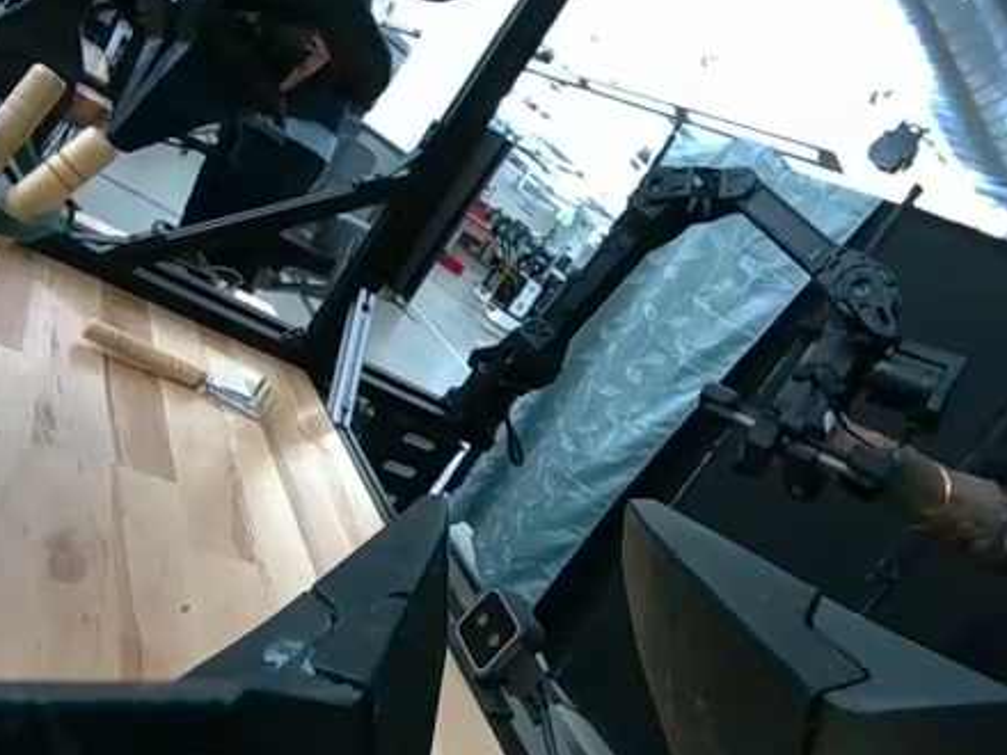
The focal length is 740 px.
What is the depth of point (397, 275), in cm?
81.1
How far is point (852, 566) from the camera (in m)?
1.880
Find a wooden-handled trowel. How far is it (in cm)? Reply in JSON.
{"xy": [241, 392], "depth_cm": 66.0}
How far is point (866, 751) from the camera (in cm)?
5.1
